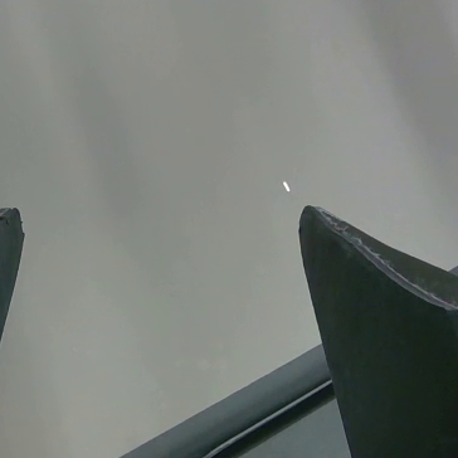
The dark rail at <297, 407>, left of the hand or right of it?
right
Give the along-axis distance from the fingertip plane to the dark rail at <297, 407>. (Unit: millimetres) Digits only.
10
